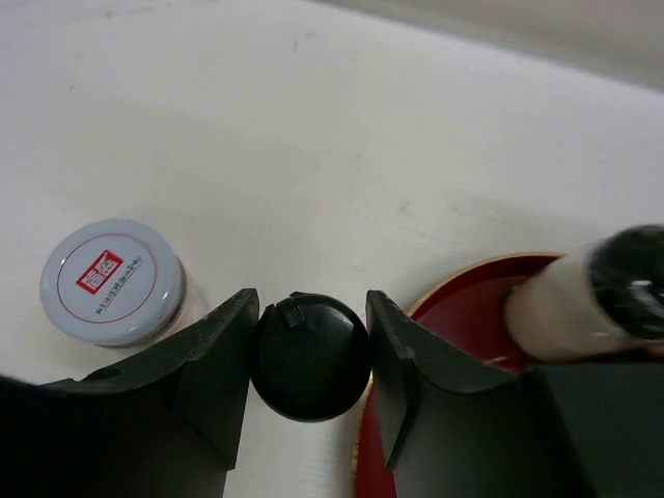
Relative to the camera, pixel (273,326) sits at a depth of 5 in.
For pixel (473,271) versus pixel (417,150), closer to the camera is pixel (473,271).
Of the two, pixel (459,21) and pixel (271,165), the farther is pixel (459,21).
